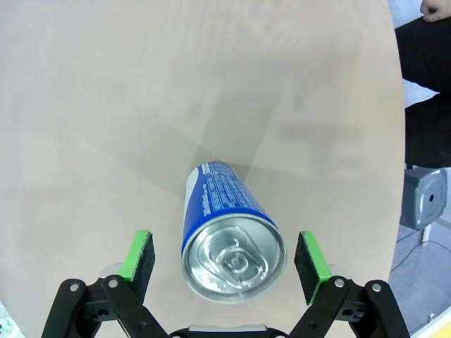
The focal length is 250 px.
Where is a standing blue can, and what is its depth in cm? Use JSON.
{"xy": [230, 235], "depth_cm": 11.6}
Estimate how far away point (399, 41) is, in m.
0.478
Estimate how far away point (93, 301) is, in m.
0.082
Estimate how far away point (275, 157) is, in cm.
24.2
